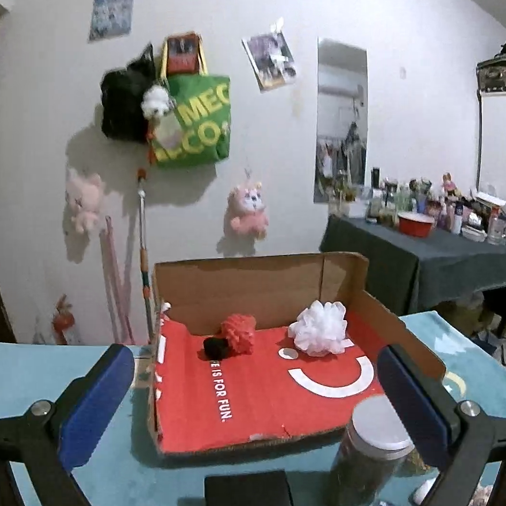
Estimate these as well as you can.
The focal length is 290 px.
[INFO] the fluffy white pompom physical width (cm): 9.6
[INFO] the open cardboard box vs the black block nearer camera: black block
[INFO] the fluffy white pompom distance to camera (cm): 43.4
